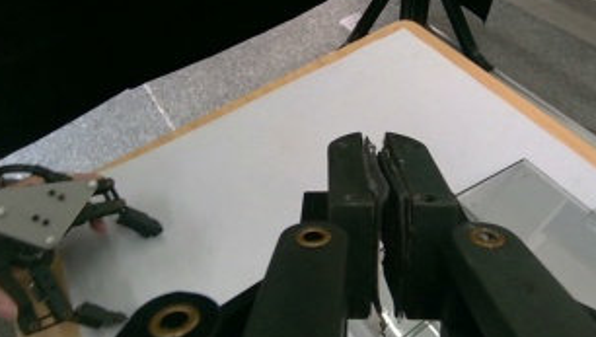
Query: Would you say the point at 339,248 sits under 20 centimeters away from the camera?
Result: yes
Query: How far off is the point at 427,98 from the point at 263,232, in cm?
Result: 25.8 centimeters
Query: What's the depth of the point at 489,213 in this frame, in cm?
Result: 40.6 centimeters
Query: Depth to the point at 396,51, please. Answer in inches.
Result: 22.4 inches
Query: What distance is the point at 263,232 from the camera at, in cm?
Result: 43.0 centimeters
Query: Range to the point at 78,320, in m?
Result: 0.368 meters
